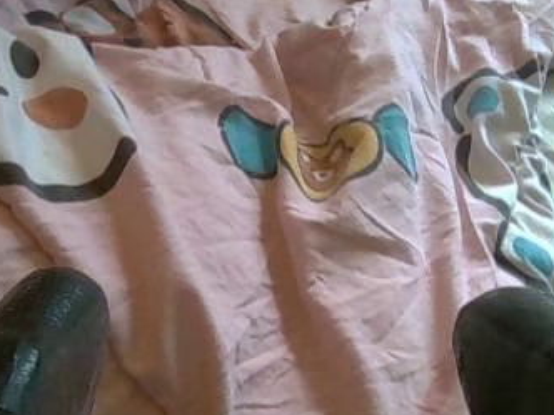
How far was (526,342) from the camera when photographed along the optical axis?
0.272ft

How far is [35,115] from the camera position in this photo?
31.9 cm

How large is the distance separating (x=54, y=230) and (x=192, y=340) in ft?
0.247

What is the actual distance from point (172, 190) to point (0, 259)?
9.7 centimetres

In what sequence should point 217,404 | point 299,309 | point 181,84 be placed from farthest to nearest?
point 181,84
point 299,309
point 217,404

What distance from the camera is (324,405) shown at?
307 millimetres

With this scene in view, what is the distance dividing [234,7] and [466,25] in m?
0.195

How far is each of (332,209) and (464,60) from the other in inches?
8.83

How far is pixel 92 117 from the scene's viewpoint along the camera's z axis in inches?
13.23

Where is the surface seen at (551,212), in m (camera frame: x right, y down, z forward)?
(0.184, 0.004, 0.467)

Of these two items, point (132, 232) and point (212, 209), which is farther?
point (212, 209)

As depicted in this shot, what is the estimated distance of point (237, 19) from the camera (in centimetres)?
58.9

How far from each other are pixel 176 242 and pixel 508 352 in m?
0.233

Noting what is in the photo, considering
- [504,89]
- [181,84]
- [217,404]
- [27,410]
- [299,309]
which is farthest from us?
[504,89]

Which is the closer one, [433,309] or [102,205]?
[102,205]

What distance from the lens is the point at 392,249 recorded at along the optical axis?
0.371m

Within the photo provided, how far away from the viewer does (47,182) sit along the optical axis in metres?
0.294

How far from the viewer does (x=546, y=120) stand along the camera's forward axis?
0.605 meters

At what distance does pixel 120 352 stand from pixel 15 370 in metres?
0.218

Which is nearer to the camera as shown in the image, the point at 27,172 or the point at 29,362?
the point at 29,362

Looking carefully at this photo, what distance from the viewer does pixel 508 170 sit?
470 mm

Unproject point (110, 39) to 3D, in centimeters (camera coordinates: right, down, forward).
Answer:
(-13.2, -13.1, 53.5)

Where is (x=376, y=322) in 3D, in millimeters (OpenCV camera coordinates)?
(49, 58, 337)
